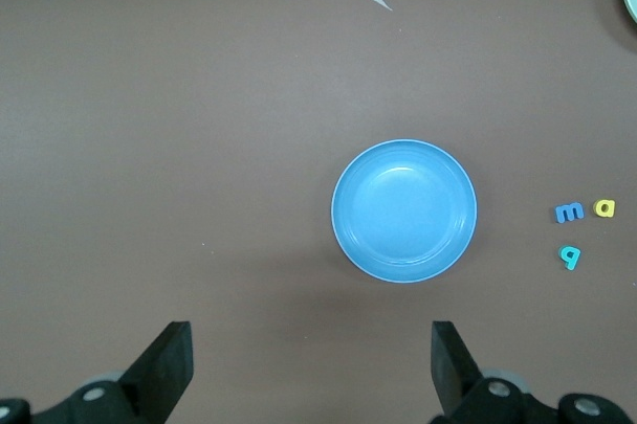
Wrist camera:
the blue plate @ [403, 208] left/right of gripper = right
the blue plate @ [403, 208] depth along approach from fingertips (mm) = 406
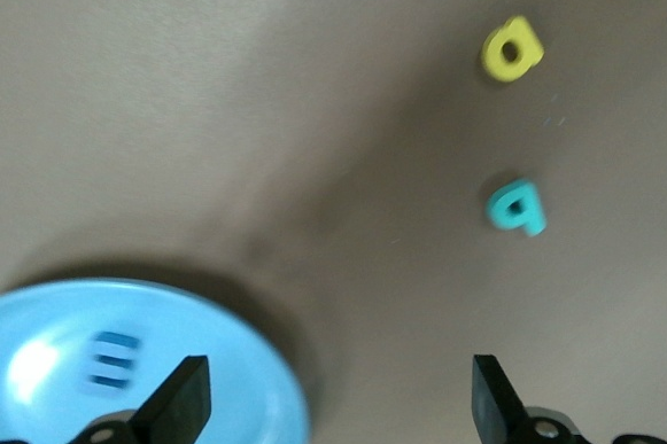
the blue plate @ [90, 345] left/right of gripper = left
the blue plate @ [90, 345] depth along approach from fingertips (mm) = 69
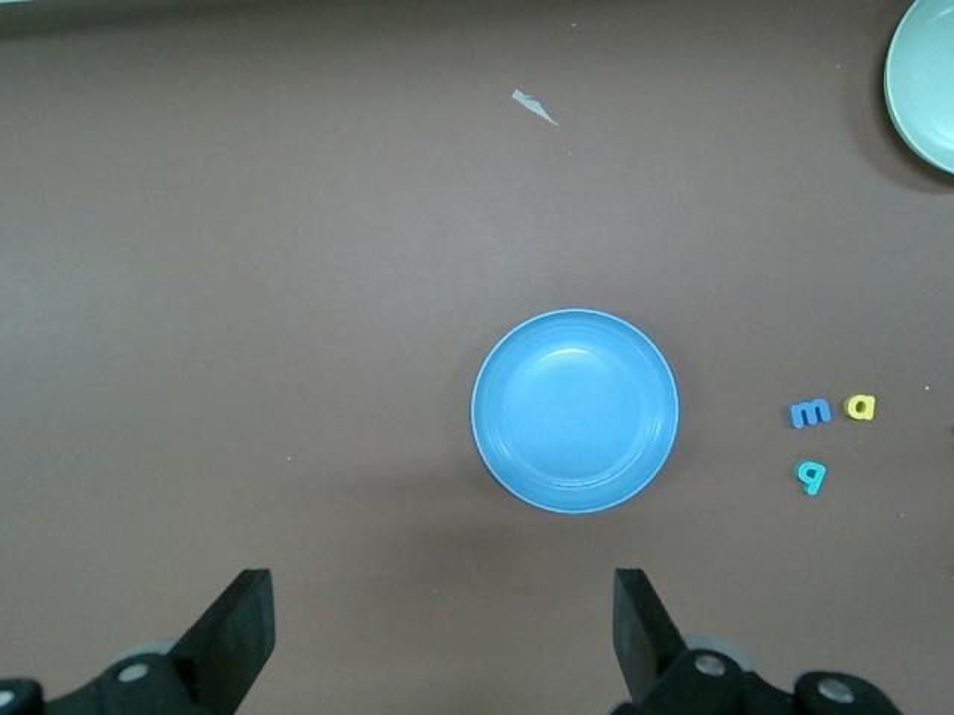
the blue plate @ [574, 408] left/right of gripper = right
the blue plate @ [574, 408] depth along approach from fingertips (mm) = 405
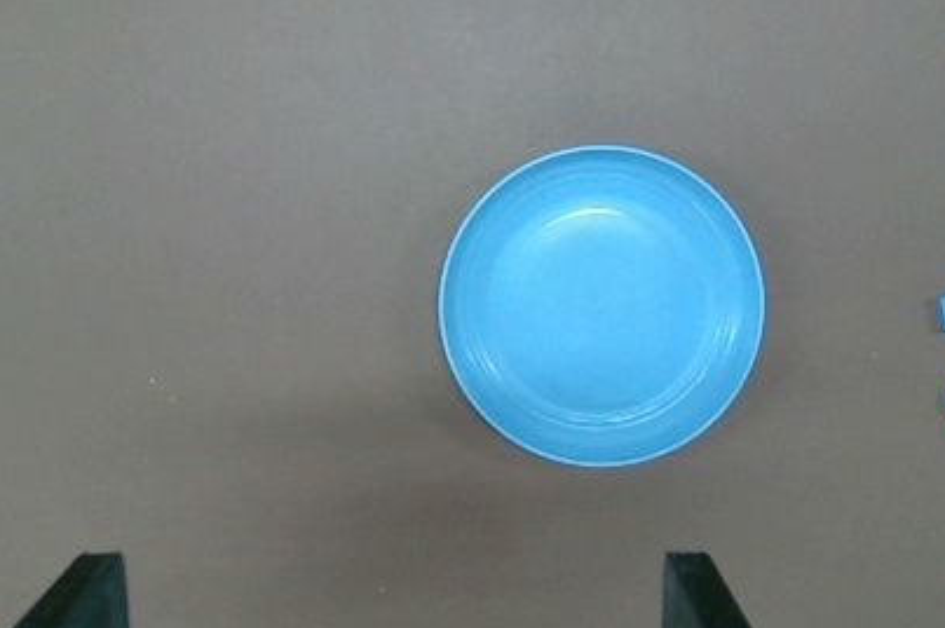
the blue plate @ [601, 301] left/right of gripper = right
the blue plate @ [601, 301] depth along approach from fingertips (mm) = 406
